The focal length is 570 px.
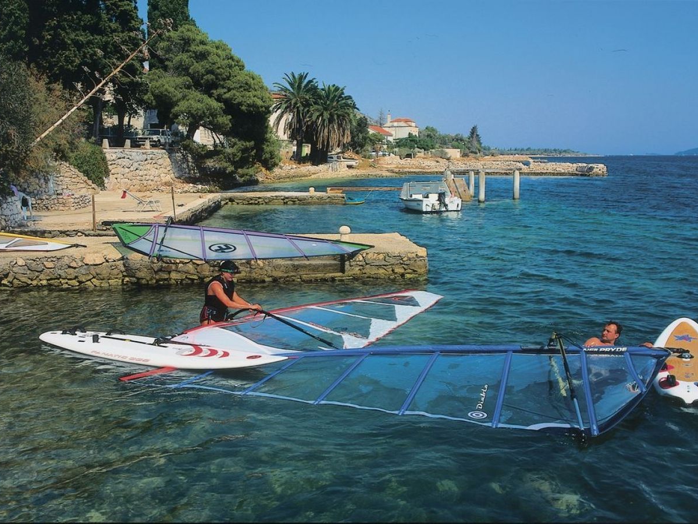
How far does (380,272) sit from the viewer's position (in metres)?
18.8

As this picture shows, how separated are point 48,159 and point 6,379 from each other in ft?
52.1

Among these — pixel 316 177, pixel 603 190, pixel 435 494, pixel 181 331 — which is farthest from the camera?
pixel 316 177

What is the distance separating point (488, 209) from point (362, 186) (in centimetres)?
2204

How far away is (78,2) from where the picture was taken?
37.9 metres

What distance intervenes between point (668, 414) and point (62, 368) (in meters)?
10.7

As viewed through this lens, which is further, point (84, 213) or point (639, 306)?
point (84, 213)

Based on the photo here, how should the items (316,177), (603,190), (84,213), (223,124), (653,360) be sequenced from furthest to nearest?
(316,177), (603,190), (223,124), (84,213), (653,360)

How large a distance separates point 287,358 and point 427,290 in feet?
27.6

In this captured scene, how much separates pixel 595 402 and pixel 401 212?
3277 centimetres

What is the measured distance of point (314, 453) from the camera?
786cm

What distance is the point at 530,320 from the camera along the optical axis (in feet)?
46.3

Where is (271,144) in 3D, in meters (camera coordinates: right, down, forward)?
(-7.42, -11.28, 54.29)

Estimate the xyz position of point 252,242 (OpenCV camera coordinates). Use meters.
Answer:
(-2.96, -0.60, 17.39)

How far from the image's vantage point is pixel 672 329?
35.7 ft

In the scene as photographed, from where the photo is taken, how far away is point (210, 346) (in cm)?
1052

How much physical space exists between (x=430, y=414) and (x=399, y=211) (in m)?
33.3

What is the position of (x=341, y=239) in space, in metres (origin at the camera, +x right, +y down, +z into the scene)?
(-0.26, -0.77, 18.93)

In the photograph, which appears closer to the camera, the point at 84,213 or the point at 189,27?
the point at 84,213

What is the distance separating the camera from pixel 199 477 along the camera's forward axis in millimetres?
7276

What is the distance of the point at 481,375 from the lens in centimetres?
871

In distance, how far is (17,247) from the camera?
18.7 meters

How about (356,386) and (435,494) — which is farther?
(356,386)
